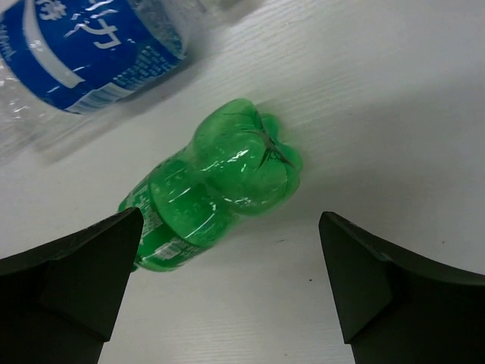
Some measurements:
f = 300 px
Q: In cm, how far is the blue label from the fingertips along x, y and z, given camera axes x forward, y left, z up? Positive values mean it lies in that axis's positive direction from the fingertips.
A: [-1.4, 6.7, 7.7]
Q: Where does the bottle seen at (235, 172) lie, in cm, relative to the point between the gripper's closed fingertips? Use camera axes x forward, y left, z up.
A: [-0.7, -0.3, 2.3]
